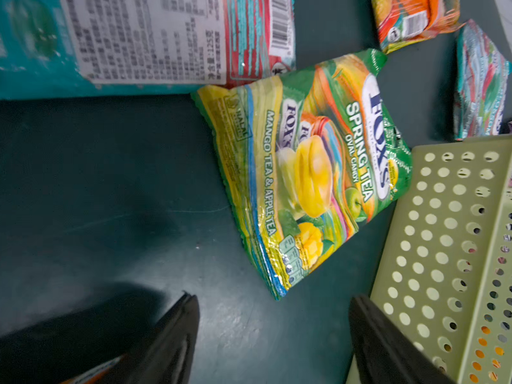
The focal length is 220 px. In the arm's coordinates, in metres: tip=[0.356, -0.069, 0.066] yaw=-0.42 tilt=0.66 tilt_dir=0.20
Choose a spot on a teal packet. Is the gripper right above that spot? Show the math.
Teal packet: at (51, 48)
Going straight down, the gripper lands at: (231, 262)
Offset right in the picture ≈ -0.072 m
Offset up in the picture ≈ 0.097 m
Picture right, in the arm's axes = (cos(yaw), sin(yaw)) = (cos(-0.42), sin(-0.42)) = (0.913, -0.408)
Picture up, in the arm's axes = (-sin(yaw), cos(yaw)) = (0.408, 0.913)
Move = offset right × picture right + offset up × picture up = -0.072 × (0.913, -0.408) + 0.097 × (0.408, 0.913) = (-0.026, 0.118) m
Target = tip + move = (0.356, -0.069) + (-0.026, 0.118) = (0.330, 0.049) m
Length of the move = √((-0.026)² + 0.118²) = 0.121 m
Lined up (within 0.02 m)? 0.121 ≥ 0.02, so no
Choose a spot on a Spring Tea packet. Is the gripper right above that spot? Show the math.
Spring Tea packet: at (315, 160)
Going straight down, the gripper lands at: (231, 262)
Offset right in the picture ≈ 0.050 m
Offset up in the picture ≈ 0.061 m
Picture right, in the arm's axes = (cos(yaw), sin(yaw)) = (cos(-0.42), sin(-0.42)) = (0.913, -0.408)
Picture up, in the arm's axes = (-sin(yaw), cos(yaw)) = (0.408, 0.913)
Move = offset right × picture right + offset up × picture up = 0.050 × (0.913, -0.408) + 0.061 × (0.408, 0.913) = (0.071, 0.035) m
Target = tip + move = (0.356, -0.069) + (0.071, 0.035) = (0.427, -0.034) m
Length of the move = √(0.071² + 0.035²) = 0.079 m
Lined up (within 0.02 m)? 0.079 ≥ 0.02, so no
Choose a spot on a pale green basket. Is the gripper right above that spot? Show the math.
Pale green basket: at (454, 283)
Going straight down, the gripper lands at: (231, 262)
Offset right in the picture ≈ 0.158 m
Offset up in the picture ≈ -0.030 m
Picture right, in the arm's axes = (cos(yaw), sin(yaw)) = (cos(-0.42), sin(-0.42)) = (0.913, -0.408)
Picture up, in the arm's axes = (-sin(yaw), cos(yaw)) = (0.408, 0.913)
Move = offset right × picture right + offset up × picture up = 0.158 × (0.913, -0.408) + (-0.030) × (0.408, 0.913) = (0.132, -0.092) m
Target = tip + move = (0.356, -0.069) + (0.132, -0.092) = (0.488, -0.161) m
Length of the move = √(0.132² + (-0.092)²) = 0.161 m
Lined up (within 0.02 m)? 0.161 ≥ 0.02, so no
